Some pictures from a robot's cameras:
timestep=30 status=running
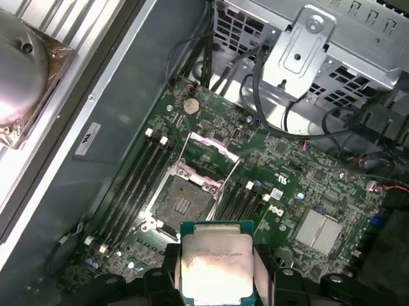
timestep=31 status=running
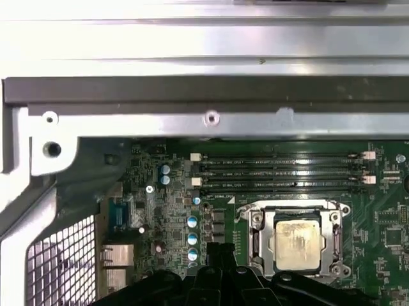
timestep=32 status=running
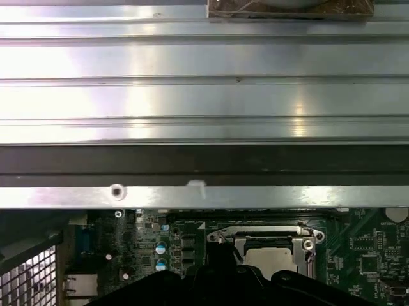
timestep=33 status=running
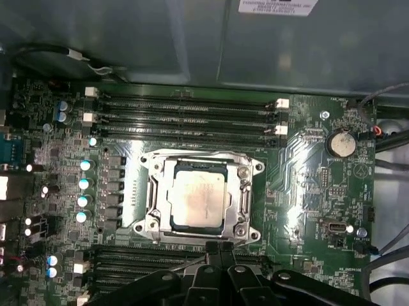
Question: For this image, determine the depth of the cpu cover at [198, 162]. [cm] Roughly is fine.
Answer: roughly 21 centimetres

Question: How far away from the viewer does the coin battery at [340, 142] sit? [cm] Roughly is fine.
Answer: roughly 20 centimetres

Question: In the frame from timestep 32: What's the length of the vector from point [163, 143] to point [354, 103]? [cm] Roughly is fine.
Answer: roughly 20 centimetres

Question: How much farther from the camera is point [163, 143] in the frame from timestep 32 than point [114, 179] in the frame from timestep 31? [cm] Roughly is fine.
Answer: 9 centimetres

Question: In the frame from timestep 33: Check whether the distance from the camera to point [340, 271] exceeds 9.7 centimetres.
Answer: yes

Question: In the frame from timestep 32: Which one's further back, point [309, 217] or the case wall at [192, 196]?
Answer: point [309, 217]

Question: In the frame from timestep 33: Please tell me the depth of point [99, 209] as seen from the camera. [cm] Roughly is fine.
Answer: roughly 21 centimetres

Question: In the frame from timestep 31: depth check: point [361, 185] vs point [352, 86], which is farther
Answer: point [361, 185]

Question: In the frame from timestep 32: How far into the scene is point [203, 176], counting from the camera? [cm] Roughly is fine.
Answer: roughly 7 centimetres

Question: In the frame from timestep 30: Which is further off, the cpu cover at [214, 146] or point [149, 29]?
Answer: the cpu cover at [214, 146]

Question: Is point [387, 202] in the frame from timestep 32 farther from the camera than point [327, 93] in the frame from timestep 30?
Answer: no

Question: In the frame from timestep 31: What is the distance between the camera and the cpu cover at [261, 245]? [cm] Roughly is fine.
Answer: roughly 22 centimetres

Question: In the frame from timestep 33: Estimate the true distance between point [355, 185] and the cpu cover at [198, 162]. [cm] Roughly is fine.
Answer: roughly 13 centimetres

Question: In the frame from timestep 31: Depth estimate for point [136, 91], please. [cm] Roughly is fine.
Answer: roughly 8 centimetres

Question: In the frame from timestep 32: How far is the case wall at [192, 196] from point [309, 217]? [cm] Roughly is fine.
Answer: roughly 18 centimetres

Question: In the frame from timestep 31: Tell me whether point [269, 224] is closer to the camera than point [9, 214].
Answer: no

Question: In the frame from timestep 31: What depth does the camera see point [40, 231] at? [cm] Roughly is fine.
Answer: roughly 9 centimetres

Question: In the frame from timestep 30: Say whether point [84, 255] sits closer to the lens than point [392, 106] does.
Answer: no

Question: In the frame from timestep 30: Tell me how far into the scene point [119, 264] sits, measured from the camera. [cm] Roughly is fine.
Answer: roughly 31 centimetres

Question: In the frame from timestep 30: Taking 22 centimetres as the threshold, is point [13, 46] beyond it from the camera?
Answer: yes

